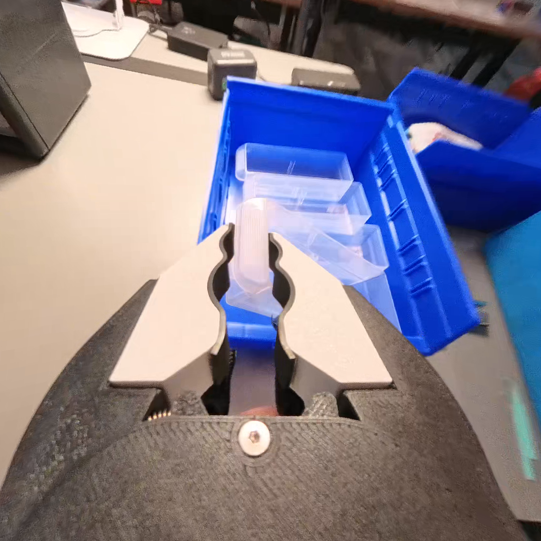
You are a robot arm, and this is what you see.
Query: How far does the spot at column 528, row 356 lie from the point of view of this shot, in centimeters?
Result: 43.9cm
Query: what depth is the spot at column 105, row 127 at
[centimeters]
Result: 36.2cm
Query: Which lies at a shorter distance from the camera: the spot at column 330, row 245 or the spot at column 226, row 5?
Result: the spot at column 330, row 245
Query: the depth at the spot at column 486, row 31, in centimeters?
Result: 140.4cm
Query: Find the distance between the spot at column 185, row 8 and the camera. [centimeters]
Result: 149.2cm
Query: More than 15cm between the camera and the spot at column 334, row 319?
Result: no
